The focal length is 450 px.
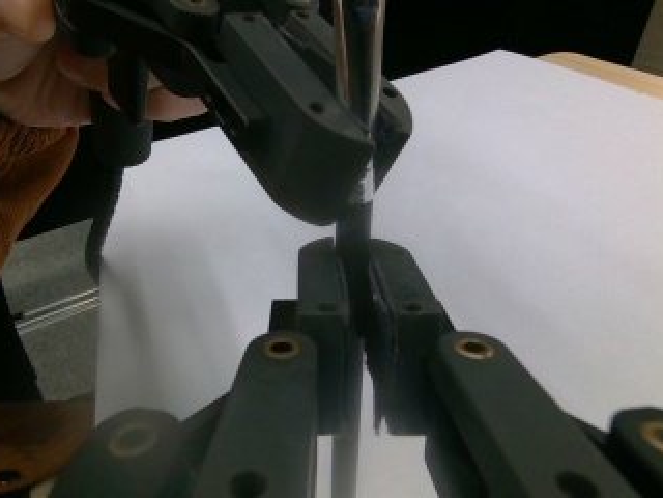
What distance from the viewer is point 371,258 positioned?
9.6cm

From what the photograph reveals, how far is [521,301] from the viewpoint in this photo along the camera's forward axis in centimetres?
25.3

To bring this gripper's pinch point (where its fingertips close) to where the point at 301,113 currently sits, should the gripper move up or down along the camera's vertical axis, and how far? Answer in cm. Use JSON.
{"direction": "up", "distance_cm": 3.3}

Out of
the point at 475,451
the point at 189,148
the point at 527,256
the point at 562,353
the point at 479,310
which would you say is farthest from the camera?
the point at 189,148

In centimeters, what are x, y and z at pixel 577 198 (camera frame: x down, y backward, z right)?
(-3.5, -31.9, 17.0)

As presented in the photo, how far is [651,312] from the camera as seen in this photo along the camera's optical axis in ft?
0.780

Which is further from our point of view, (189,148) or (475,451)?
(189,148)

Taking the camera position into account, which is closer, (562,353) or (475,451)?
(475,451)

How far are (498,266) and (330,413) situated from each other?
0.220 metres

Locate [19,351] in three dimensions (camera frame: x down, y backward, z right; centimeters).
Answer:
(10.1, -42.8, -30.8)

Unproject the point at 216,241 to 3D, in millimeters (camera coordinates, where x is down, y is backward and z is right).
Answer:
(-5, -327, -85)

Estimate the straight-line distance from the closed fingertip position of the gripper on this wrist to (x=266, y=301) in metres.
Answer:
0.168

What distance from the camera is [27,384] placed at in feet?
1.445

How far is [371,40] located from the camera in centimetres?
7.3

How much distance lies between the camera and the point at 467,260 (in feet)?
0.927

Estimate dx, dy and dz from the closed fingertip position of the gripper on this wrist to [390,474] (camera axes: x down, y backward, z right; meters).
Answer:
(0.087, -0.075, 0.021)

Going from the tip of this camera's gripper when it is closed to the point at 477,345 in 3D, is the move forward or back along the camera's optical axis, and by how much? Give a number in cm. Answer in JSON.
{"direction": "back", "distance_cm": 4.1}

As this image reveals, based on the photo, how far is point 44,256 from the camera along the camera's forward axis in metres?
1.401

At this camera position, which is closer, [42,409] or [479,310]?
[479,310]

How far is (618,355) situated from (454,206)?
0.473 ft

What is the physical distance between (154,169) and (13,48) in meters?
0.278

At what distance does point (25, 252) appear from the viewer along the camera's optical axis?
1.438m

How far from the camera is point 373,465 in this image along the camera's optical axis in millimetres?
191

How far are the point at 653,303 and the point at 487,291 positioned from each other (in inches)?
3.21

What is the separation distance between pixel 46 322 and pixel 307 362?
1346 millimetres

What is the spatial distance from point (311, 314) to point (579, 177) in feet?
1.071

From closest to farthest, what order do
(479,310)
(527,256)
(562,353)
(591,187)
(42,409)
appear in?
(562,353), (479,310), (527,256), (591,187), (42,409)
